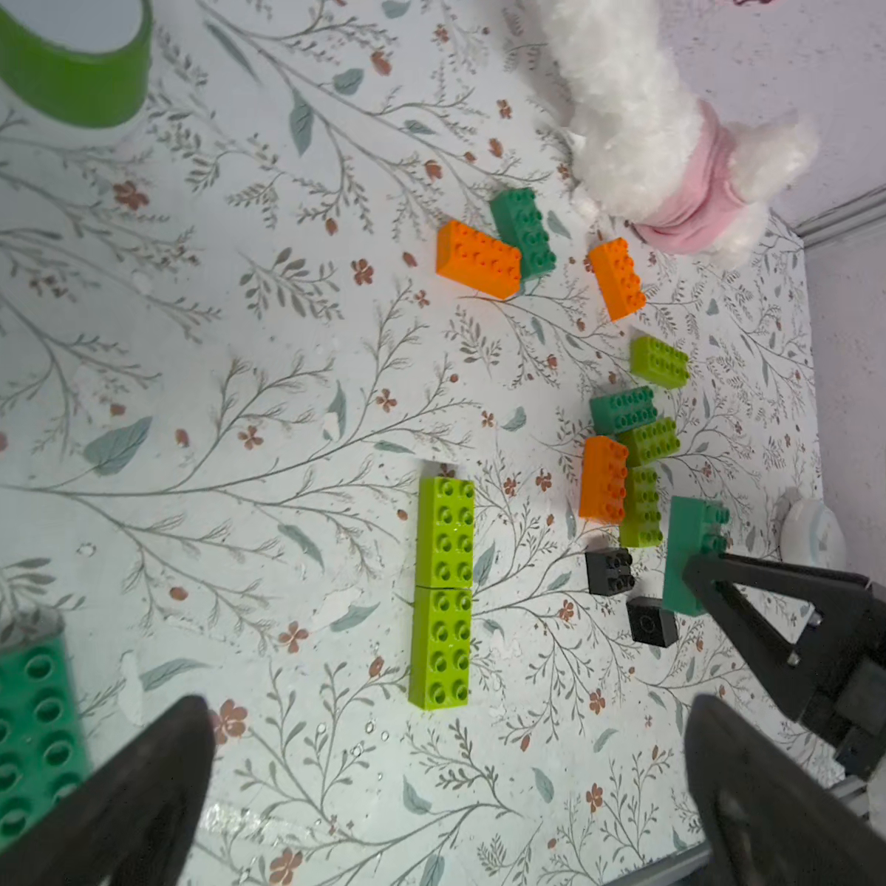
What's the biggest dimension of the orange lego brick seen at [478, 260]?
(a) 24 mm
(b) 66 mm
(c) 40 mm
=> b
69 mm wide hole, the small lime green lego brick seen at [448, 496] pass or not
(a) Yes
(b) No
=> a
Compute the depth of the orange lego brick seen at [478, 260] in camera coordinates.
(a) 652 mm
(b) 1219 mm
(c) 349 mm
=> c
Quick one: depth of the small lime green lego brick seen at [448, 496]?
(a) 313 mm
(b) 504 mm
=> a
